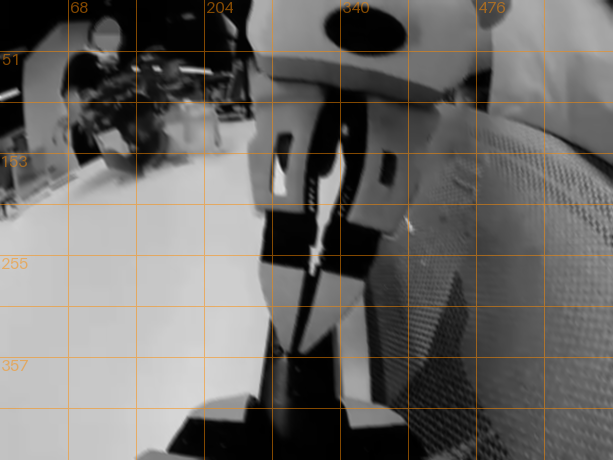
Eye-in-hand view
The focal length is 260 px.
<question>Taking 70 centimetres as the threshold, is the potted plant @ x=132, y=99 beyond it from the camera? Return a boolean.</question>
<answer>False</answer>
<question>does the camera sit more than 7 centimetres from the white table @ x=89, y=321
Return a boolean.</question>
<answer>True</answer>
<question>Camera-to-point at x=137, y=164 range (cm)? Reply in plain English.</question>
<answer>Estimated at 50.3 centimetres.</answer>
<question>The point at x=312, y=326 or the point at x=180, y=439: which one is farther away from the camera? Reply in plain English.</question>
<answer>The more distant is the point at x=312, y=326.</answer>
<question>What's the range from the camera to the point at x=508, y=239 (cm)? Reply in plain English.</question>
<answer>I'd say 12.9 centimetres.</answer>
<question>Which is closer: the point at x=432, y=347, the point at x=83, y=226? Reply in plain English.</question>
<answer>The point at x=432, y=347 is nearer the lens.</answer>
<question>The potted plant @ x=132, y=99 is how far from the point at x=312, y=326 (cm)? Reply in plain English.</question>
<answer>Approximately 65.2 centimetres.</answer>
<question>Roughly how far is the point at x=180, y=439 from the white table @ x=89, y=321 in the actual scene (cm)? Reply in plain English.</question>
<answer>16.6 centimetres</answer>
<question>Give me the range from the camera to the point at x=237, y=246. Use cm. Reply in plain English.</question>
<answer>Somewhere near 24.6 centimetres.</answer>
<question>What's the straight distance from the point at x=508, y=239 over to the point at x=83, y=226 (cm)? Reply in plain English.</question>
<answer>50.7 centimetres or so.</answer>
